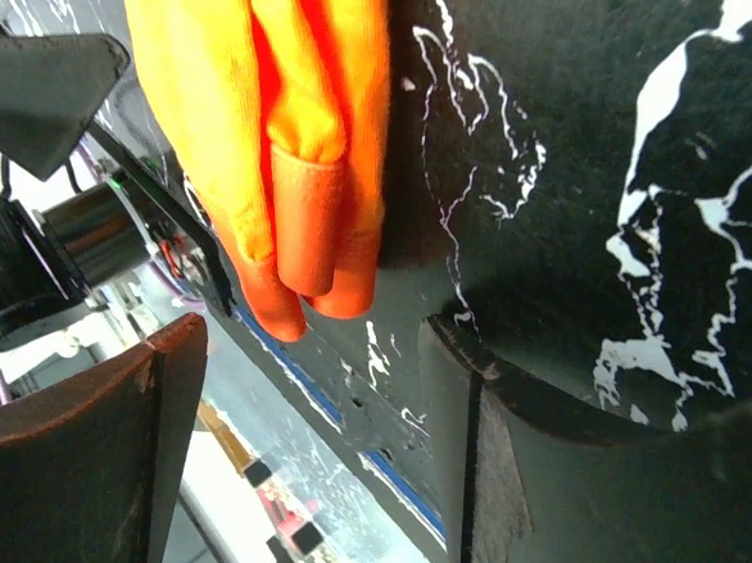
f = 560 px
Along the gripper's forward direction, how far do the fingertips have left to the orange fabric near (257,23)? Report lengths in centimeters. About 1.5 centimeters
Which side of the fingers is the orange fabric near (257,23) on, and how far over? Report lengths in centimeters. 0.7 centimeters left
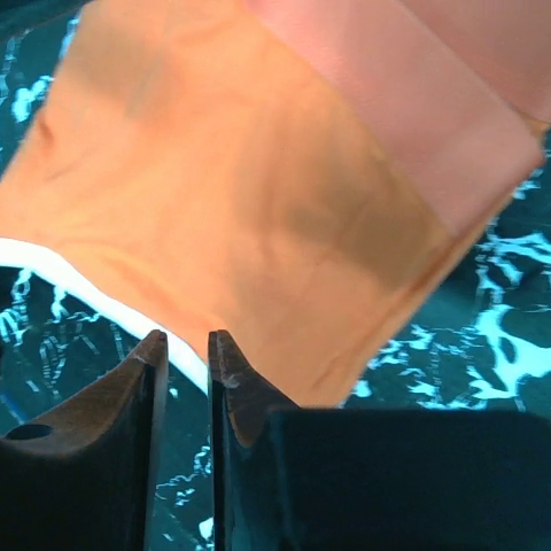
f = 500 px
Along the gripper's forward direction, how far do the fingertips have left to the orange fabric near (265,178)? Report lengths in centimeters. About 6.6 centimeters
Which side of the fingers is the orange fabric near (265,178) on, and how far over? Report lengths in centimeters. 2.9 centimeters right
